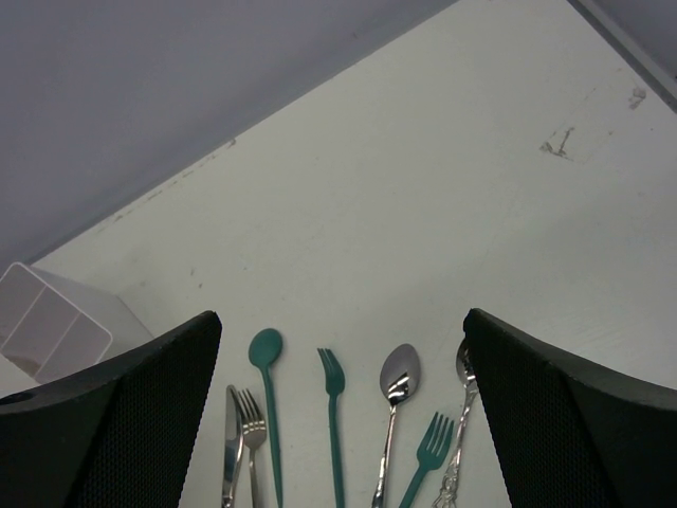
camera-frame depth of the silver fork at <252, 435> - 0.425 m
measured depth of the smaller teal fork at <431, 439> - 0.354 m
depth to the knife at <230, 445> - 0.432 m
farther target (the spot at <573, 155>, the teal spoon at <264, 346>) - the teal spoon at <264, 346>
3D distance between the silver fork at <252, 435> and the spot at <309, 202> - 0.267 m
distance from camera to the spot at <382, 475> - 0.360 m
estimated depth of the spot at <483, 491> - 0.326 m
